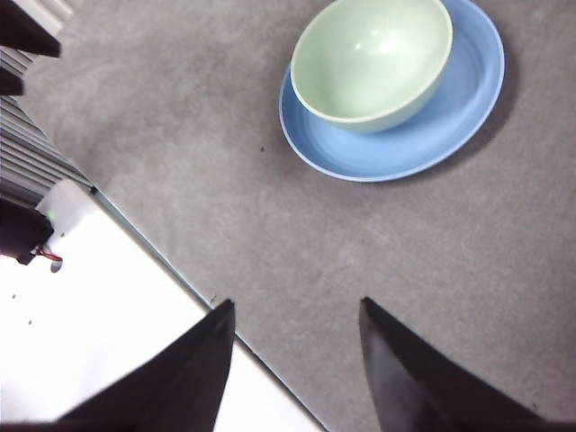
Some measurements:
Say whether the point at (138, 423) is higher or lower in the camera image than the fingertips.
lower
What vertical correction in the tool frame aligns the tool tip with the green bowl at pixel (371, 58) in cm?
7.1 centimetres up
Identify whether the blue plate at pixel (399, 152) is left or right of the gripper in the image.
right
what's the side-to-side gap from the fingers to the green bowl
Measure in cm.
7.4 centimetres to the right
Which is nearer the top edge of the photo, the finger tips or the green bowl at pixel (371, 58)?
the green bowl at pixel (371, 58)
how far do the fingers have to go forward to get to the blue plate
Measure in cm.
25.2 centimetres
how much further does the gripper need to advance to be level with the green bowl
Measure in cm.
32.4 centimetres
